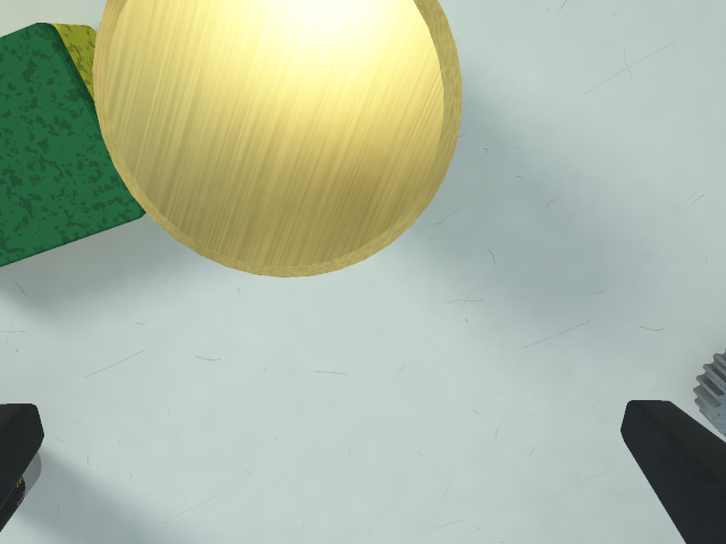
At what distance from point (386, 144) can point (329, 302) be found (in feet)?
0.501

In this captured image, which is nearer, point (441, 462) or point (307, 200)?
point (307, 200)

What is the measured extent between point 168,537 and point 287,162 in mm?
274

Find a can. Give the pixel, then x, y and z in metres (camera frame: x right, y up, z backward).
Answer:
(279,122), at (-0.015, 0.026, -0.096)

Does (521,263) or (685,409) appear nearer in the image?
(521,263)

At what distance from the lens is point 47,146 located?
182mm

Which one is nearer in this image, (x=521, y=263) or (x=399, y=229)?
(x=399, y=229)

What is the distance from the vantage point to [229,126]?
0.096m

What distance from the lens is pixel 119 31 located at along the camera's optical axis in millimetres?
90

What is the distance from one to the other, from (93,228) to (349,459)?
0.166 meters

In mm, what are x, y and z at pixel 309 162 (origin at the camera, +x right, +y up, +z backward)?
(-10, 20, -99)

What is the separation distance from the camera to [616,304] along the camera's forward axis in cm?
24.9

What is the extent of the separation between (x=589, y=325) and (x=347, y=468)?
0.139 metres

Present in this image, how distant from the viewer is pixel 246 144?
0.097 m

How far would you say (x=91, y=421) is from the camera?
267 mm

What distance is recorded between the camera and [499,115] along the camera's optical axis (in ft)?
0.706

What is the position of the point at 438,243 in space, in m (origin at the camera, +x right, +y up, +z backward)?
(0.032, 0.012, -0.236)

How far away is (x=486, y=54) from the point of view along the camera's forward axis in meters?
0.207
